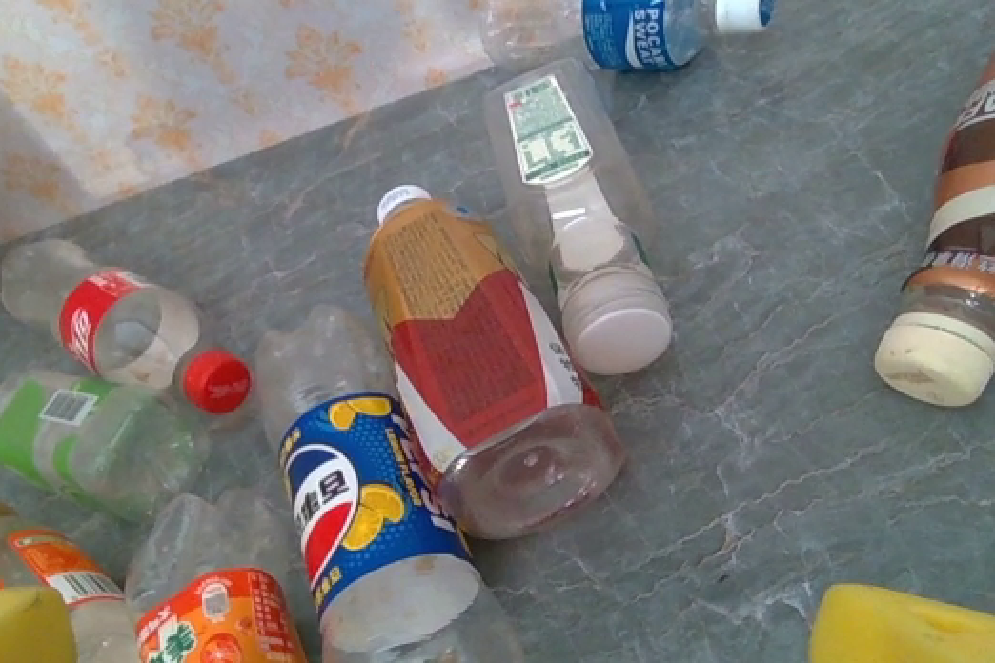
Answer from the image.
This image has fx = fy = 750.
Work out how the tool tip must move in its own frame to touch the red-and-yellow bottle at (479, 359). Right: 1.4 cm / down: 4.8 cm / forward: 16.5 cm
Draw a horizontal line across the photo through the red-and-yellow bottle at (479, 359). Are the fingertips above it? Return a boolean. False
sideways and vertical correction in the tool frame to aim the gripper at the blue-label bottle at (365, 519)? Left: 2.5 cm / down: 9.0 cm
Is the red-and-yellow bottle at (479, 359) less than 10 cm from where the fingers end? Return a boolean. False
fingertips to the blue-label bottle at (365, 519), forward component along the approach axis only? 12.9 cm
